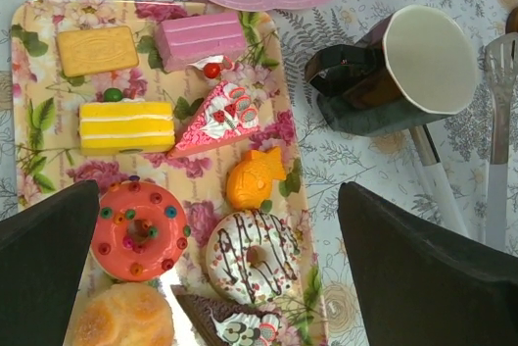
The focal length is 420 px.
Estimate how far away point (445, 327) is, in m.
0.078
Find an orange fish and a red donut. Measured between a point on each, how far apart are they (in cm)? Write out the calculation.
Orange fish: pixel (259, 169), depth ≈ 33.1 cm
Red donut: pixel (141, 232), depth ≈ 28.3 cm
Offset in the image plane ≈ 9.2 cm
Depth offset = 33.1 − 28.3 = 4.8 cm
Distance = √(offset in the image plane² + depth offset²) = √(9.2² + 4.8²) = 10.4 cm
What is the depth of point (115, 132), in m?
0.289
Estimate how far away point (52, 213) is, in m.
0.112
